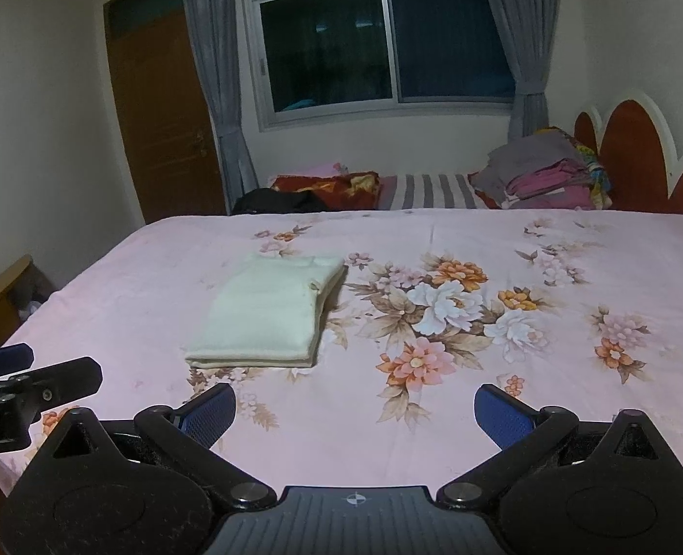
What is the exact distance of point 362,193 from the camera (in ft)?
5.35

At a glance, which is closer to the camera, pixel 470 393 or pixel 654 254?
pixel 470 393

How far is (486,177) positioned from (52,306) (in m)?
2.07

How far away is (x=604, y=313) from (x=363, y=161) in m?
2.01

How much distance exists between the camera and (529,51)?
1.66 metres

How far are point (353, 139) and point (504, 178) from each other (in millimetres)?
1020

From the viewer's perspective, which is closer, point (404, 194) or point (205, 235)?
point (205, 235)

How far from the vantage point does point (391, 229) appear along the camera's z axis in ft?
2.64

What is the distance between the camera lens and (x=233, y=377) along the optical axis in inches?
18.00

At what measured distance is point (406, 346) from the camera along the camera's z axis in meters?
0.47

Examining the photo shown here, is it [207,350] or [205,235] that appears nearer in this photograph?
[207,350]

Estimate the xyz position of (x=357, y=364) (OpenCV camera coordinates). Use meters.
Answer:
(0.020, 0.112, 0.456)

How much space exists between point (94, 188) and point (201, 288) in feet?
7.97

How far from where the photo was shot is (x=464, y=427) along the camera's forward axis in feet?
1.13

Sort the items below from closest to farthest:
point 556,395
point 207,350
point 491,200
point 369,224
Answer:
point 556,395 < point 207,350 < point 369,224 < point 491,200

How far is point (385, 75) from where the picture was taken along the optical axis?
2060 mm

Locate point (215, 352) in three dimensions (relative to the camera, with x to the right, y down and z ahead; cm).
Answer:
(-18.0, 10.3, 48.5)

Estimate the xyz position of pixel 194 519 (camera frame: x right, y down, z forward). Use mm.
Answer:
(-24, 38, 45)

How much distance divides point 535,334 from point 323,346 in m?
0.30

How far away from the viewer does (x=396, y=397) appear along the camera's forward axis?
39.8 cm

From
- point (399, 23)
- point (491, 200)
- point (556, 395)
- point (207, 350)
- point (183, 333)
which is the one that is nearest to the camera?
point (556, 395)

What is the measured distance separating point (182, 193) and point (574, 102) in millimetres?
2840

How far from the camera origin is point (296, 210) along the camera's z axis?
5.165 feet
